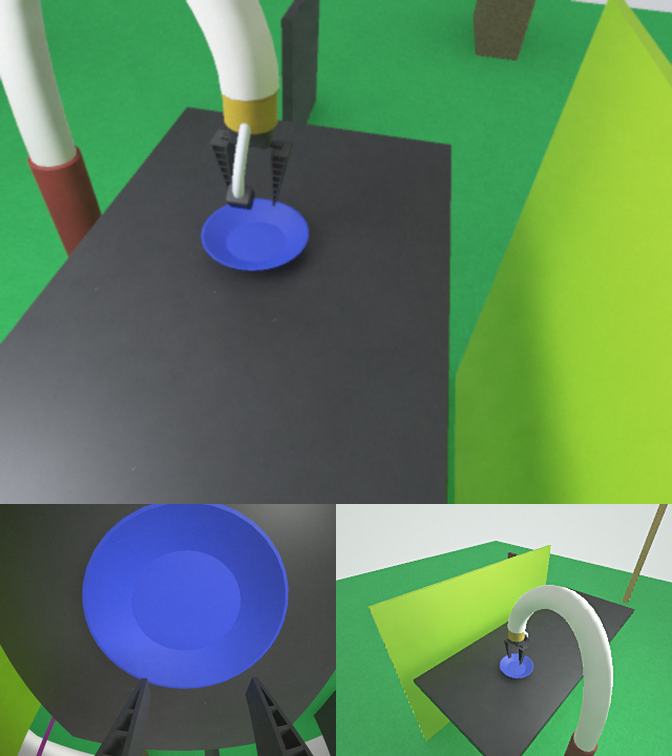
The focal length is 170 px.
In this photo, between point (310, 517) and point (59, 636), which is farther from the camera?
point (59, 636)

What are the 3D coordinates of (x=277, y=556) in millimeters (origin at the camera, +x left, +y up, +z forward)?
(-76, 52, 96)

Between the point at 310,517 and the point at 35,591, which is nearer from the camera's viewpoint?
the point at 310,517

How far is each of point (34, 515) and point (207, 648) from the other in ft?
0.72

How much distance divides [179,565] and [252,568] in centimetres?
5.7

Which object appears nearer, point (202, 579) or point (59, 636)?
point (202, 579)

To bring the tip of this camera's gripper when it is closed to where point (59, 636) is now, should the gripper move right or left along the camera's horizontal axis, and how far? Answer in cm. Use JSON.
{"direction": "left", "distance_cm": 14.9}

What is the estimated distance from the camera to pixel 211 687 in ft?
0.67

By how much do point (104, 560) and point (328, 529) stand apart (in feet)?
0.67

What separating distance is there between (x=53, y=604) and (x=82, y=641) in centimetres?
5.2

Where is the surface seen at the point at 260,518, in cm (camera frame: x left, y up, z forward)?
(-7.2, 8.8, 10.1)

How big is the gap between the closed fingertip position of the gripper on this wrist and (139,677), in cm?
8.4

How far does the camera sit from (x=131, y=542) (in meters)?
0.11

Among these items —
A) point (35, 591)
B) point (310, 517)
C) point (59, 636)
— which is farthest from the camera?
point (59, 636)

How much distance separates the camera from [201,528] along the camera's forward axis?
3.95 inches

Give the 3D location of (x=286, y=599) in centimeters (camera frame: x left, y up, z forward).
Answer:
(-9.4, 2.5, 11.2)

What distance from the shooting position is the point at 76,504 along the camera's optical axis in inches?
3.96

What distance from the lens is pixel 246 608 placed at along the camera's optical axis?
0.14 m

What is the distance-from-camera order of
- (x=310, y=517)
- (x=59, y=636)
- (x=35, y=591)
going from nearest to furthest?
(x=310, y=517) < (x=35, y=591) < (x=59, y=636)

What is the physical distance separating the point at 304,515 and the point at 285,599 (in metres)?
0.08

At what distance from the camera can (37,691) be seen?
25.7 cm

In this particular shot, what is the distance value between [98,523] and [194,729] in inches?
13.11

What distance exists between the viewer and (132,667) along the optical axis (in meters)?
0.16

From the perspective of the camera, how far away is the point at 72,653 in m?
0.19

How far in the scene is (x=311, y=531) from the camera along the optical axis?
0.316ft

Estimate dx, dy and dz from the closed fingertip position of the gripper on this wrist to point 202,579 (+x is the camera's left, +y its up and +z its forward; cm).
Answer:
(-0.8, 7.5, 3.1)
